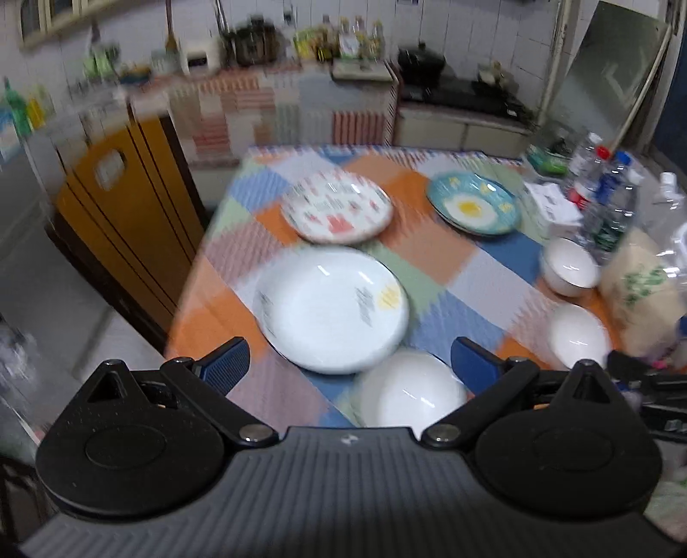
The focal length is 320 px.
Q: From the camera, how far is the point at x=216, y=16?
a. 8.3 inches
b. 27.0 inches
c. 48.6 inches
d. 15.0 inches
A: c. 48.6 inches
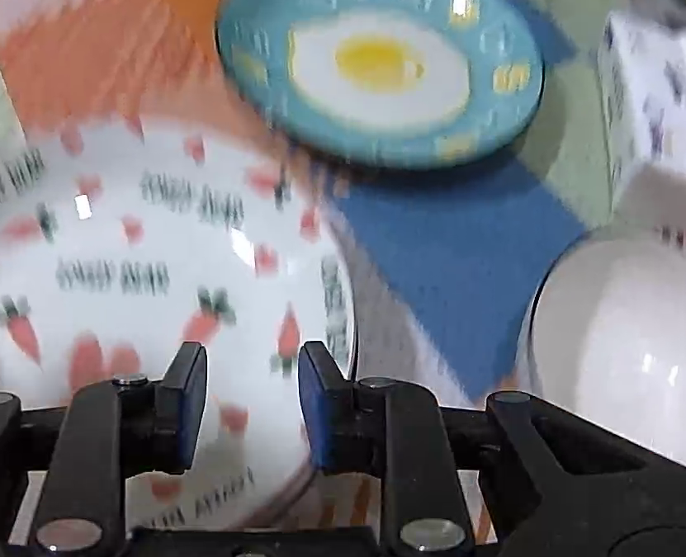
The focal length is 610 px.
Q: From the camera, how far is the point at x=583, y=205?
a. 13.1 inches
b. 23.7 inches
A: a. 13.1 inches
